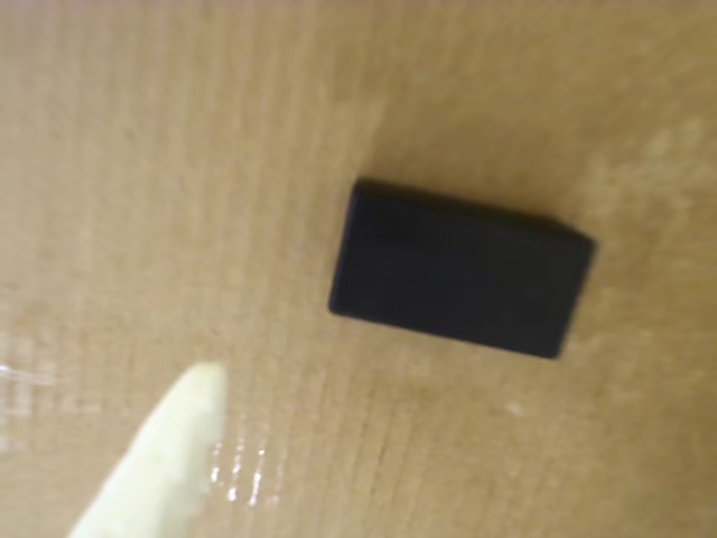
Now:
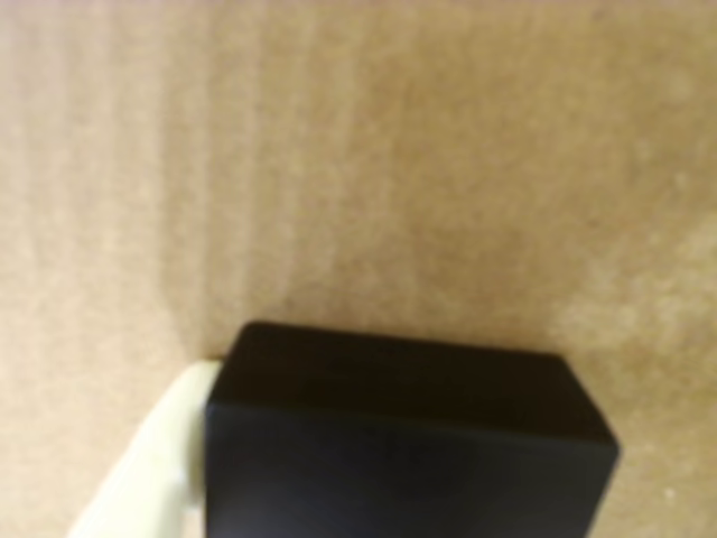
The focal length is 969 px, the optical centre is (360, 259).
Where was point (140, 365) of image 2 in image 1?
[294, 214]
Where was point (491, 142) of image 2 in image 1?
[535, 65]
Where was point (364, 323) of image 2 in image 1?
[446, 189]
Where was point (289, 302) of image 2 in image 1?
[399, 170]
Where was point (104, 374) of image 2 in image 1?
[268, 220]
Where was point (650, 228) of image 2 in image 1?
[629, 130]
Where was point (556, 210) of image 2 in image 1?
[572, 113]
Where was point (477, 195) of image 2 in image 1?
[525, 100]
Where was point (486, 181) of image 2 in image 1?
[531, 90]
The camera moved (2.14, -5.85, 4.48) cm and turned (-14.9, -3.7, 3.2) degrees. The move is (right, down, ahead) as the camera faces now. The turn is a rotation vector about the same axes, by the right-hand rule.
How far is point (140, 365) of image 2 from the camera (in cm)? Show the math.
Same point in image 1: (294, 214)
Lens distortion: small
With the camera's turn undone = (294, 214) rotated by (14.9, 3.7, -3.2) degrees = (346, -45)
Parallax in y = -45 - 365 = -410 px
Pixels from centre = -45 - 259 = -304 px
Depth = (focal length × move down - pixels from centre × move ahead) / parallax = (969 × (-5.85) - (-304) × 4.48) / (-410) = (-5668.65 - (-1361.92)) / (-410) = -4306.73 / (-410) = 10.5 cm
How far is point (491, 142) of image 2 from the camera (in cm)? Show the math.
Same point in image 1: (535, 65)
Lens distortion: small
With the camera's turn undone = (535, 65) rotated by (14.9, 3.7, -3.2) degrees = (601, -236)
Parallax in y = -236 - 142 = -378 px
Pixels from centre = -236 - 259 = -495 px
Depth = (focal length × move down - pixels from centre × move ahead) / parallax = (969 × (-5.85) - (-495) × 4.48) / (-378) = (-5668.65 - (-2217.6)) / (-378) = -3451.05 / (-378) = 9.1 cm
